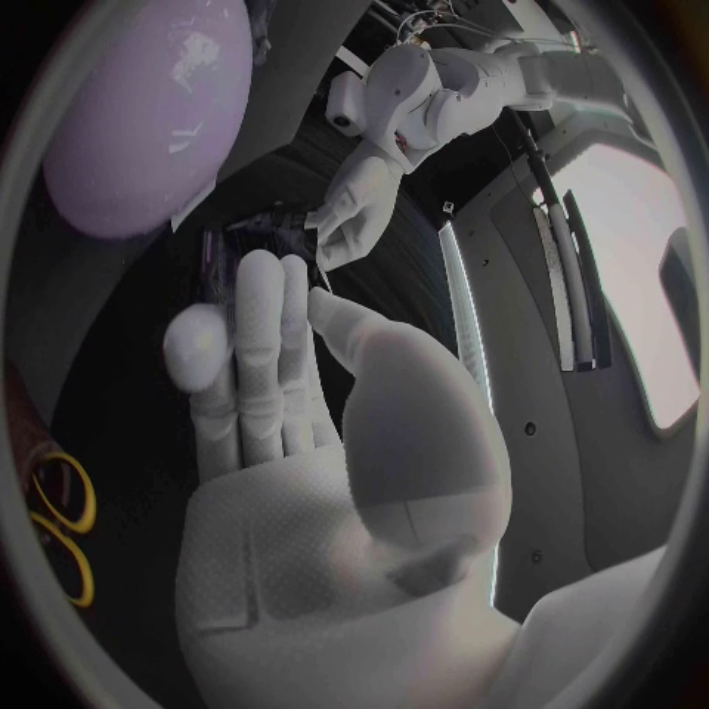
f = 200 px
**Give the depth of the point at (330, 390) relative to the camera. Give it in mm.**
The point at (330, 390) sits about 758mm away.

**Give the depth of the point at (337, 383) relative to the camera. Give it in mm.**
The point at (337, 383) sits about 786mm away.

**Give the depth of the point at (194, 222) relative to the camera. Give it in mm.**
The point at (194, 222) sits about 564mm away.

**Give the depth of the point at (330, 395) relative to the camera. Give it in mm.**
The point at (330, 395) sits about 748mm away.

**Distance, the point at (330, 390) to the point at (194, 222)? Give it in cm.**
The distance is about 76.9cm.

